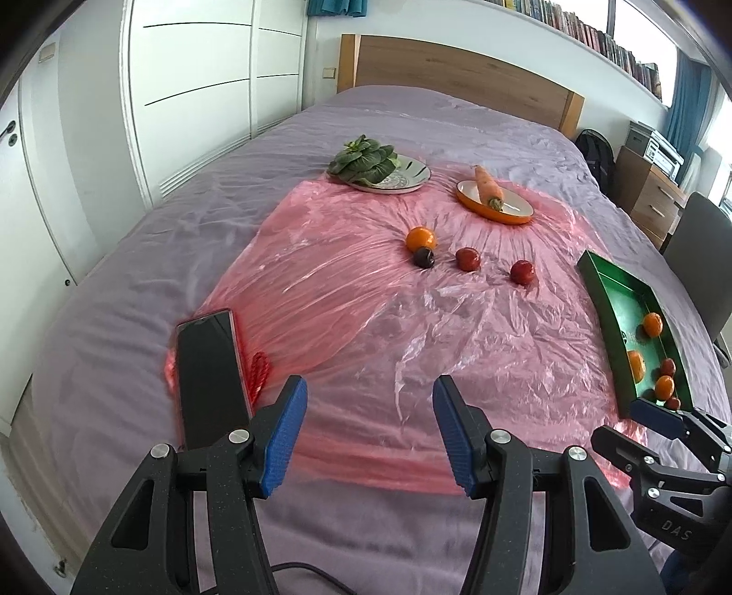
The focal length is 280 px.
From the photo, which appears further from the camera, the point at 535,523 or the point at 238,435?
the point at 535,523

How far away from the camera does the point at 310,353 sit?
250 millimetres

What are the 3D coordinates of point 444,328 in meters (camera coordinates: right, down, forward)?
(0.078, 0.020, 0.276)

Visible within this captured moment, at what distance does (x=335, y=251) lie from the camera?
33.0 centimetres

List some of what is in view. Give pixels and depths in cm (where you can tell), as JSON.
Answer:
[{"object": "phone", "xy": [208, 380], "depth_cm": 22.3}, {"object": "bed", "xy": [411, 123], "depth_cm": 89.1}, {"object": "orange dish", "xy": [512, 217], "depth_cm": 44.4}, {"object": "grey plate", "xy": [393, 176]}, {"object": "carrot", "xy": [488, 185], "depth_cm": 46.8}]

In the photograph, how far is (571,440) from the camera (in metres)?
0.196

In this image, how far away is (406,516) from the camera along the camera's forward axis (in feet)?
0.539

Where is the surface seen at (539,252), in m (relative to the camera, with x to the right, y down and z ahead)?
(0.277, -0.091, 0.386)

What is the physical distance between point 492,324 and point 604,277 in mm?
329

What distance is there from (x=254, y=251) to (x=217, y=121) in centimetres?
98.8

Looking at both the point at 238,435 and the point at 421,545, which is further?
the point at 421,545

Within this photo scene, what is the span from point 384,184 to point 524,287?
1.069 feet

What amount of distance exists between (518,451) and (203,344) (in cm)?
27.4

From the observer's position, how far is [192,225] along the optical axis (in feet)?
1.177

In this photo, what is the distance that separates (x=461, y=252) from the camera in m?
0.348

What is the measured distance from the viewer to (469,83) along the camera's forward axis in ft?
3.831

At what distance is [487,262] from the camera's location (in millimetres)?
364

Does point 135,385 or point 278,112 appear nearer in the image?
point 135,385
